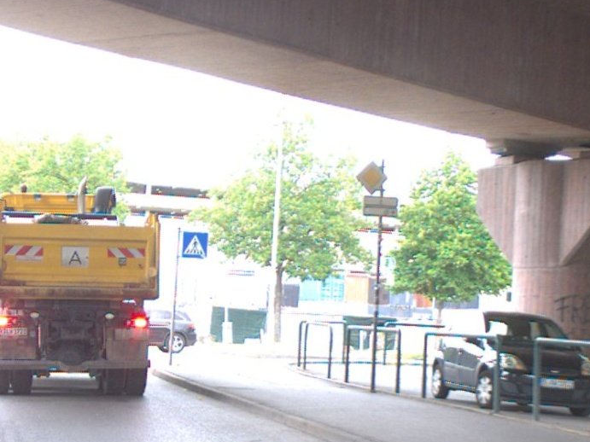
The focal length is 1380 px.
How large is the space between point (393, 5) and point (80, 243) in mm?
6728

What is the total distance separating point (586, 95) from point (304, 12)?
6896 millimetres

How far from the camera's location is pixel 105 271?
20514mm

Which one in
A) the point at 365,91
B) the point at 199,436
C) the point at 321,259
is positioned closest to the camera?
the point at 199,436

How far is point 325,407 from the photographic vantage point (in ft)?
61.1

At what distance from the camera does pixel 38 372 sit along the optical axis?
21.3 metres

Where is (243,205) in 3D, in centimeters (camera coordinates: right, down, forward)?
(-238, -68, 6360)

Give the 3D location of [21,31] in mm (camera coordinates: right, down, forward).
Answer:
(-4435, -2932, 22431)

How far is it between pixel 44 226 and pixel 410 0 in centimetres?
766

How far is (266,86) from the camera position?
84.8 feet

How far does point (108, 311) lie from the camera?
21.1m

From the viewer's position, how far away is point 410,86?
77.9 ft

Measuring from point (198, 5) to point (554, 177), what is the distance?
10.1 m

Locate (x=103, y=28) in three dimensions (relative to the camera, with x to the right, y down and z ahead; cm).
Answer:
(-297, -284, 2149)

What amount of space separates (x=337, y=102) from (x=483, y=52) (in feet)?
10.9

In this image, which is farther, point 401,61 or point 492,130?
point 492,130

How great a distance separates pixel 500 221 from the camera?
29195 mm

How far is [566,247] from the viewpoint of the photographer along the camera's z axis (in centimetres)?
2756

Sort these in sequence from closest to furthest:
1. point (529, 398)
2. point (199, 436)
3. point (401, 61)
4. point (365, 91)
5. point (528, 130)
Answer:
point (199, 436) → point (529, 398) → point (401, 61) → point (365, 91) → point (528, 130)

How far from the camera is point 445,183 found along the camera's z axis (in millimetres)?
65771

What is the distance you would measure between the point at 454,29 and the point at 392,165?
262 cm

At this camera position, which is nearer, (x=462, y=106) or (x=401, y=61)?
(x=401, y=61)

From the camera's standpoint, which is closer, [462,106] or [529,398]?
[529,398]
